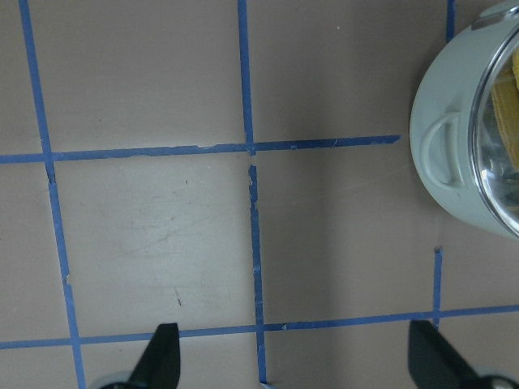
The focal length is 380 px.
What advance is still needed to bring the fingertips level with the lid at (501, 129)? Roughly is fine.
259 mm or so.

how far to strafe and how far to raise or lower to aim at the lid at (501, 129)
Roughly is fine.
That's 249 mm right and 103 mm up.

